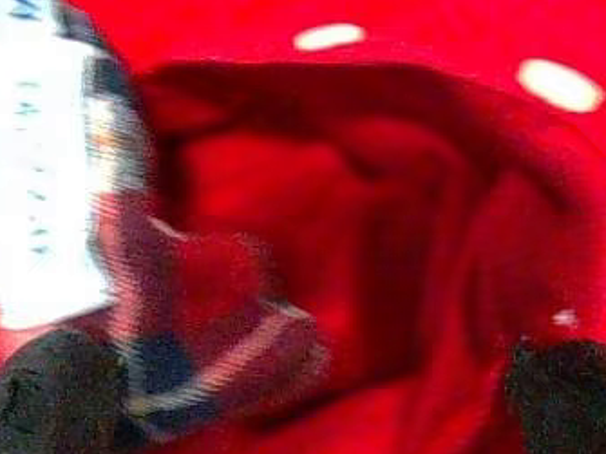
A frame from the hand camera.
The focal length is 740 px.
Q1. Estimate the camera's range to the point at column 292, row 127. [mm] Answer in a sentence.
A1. The range from the camera to the point at column 292, row 127 is 145 mm.

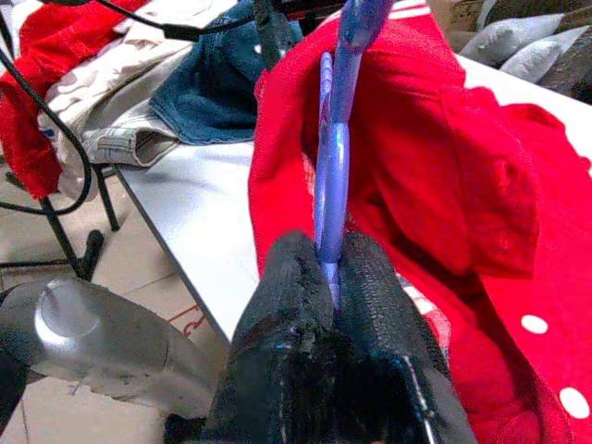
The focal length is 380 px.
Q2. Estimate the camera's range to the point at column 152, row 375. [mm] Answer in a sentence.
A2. The range from the camera to the point at column 152, row 375 is 421 mm.

